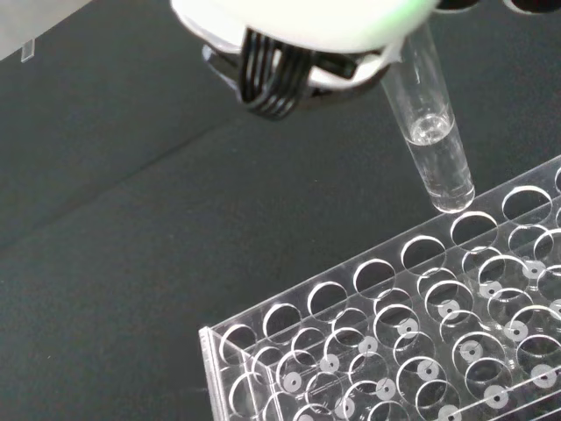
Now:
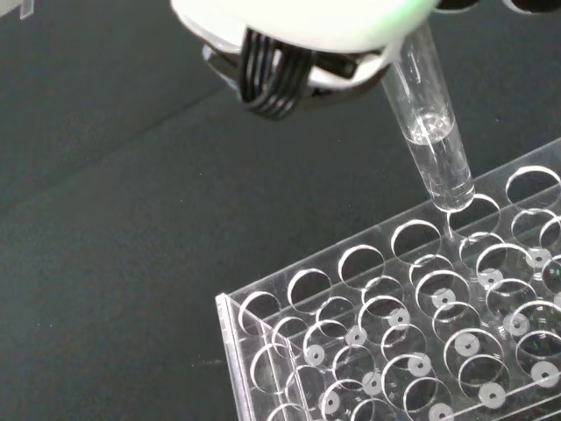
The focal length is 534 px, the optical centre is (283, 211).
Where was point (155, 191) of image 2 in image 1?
[147, 228]
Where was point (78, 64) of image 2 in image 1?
[75, 107]
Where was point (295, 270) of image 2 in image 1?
[271, 304]
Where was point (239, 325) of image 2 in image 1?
[220, 356]
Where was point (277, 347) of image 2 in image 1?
[256, 375]
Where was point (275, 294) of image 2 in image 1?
[252, 326]
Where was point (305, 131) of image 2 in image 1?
[285, 171]
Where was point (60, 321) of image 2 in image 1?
[57, 353]
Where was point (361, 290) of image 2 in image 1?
[331, 322]
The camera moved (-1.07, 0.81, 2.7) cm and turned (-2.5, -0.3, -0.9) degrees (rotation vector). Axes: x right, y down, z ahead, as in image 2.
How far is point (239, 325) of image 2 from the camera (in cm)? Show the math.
Match in image 1: (220, 356)
Lens distortion: small
With the camera's turn undone = (220, 356) rotated by (2.5, 0.3, 0.9) degrees = (221, 330)
Disparity in x = 221 - 239 = -18 px
Pixels from centre = 221 - 283 = -62 px
Depth = (focal length * move right - pixels from centre * move ahead) / disparity = (534 * (-1.07) - (-62) * 2.7) / (-18) = (-571.38 - (-167.4)) / (-18) = -403.98 / (-18) = 22.4 cm
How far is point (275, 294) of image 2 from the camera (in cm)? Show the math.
Match in image 1: (252, 326)
Lens distortion: small
With the camera's turn undone = (252, 326) rotated by (2.5, 0.3, 0.9) degrees = (253, 301)
Disparity in x = 253 - 275 = -22 px
Pixels from centre = 253 - 283 = -30 px
Depth = (focal length * move right - pixels from centre * move ahead) / disparity = (534 * (-1.07) - (-30) * 2.7) / (-22) = (-571.38 - (-81)) / (-22) = -490.38 / (-22) = 22.3 cm
